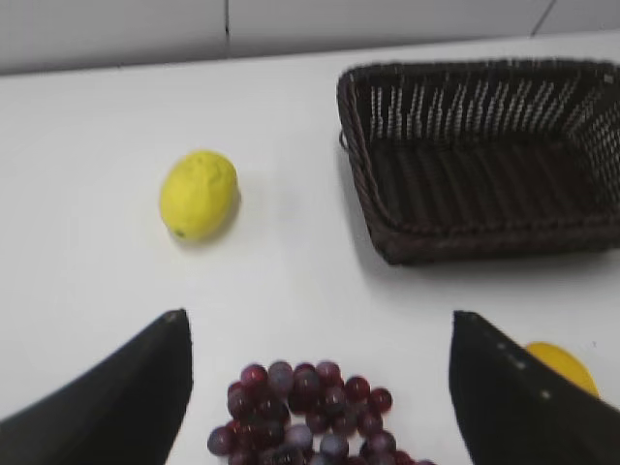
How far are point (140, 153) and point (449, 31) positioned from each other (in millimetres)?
381

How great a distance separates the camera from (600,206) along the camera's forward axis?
44.6cm

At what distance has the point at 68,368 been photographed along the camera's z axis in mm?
320

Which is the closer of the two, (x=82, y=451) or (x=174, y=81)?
(x=82, y=451)

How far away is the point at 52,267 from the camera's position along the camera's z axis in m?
0.348

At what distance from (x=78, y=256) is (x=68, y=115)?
129mm

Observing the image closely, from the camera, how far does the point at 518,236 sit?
1.117ft

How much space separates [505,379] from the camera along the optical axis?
91mm

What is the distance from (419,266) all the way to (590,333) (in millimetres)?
140

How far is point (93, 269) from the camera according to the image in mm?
350

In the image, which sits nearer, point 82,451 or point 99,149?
point 82,451

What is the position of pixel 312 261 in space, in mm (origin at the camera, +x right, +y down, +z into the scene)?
(0, 33, 370)

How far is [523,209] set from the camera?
1.422 feet

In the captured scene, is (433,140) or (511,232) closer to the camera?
(511,232)

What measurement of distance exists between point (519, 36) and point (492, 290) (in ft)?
1.213

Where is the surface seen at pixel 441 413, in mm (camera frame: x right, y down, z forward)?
(90, 137, 337)

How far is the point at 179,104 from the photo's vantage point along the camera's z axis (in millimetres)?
423
